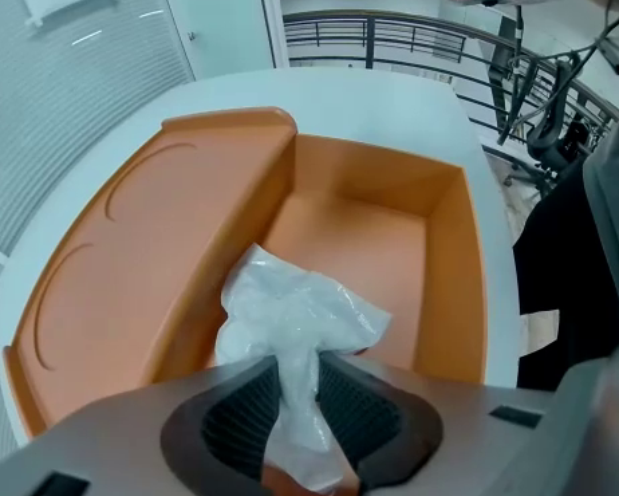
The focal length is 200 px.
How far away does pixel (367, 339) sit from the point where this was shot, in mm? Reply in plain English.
Pixel (367, 339) is at a depth of 109 mm.
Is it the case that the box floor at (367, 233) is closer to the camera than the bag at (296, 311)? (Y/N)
N
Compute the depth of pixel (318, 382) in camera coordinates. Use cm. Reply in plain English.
The distance between the lens and pixel (318, 382) is 10 cm.
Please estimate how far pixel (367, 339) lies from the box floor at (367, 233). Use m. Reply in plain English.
The segment joining pixel (367, 339) and the box floor at (367, 233) has a length of 0.08 m.
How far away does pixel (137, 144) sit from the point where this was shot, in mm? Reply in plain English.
The camera sees pixel (137, 144) at a depth of 332 mm.
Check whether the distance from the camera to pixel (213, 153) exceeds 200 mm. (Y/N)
N
